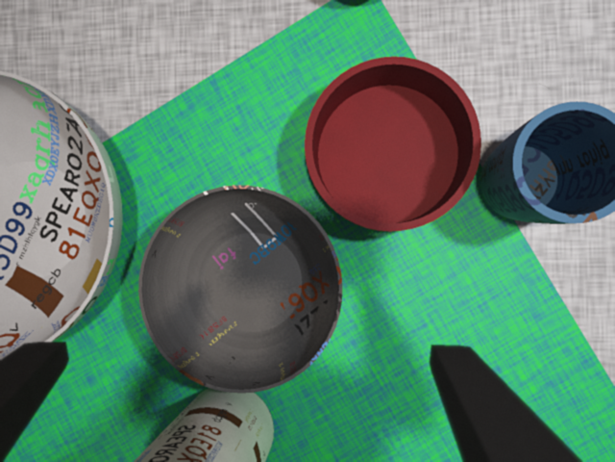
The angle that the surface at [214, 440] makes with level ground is 90°.
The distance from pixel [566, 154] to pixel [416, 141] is 78 mm.
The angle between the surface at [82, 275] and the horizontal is 34°.
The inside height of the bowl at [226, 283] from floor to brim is 36 mm.
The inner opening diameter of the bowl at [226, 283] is 102 mm.
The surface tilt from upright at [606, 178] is 1°.
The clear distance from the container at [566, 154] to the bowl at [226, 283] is 85 mm.
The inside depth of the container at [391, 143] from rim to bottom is 34 mm.
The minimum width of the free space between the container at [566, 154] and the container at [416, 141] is 7 mm.
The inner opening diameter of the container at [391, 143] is 81 mm.
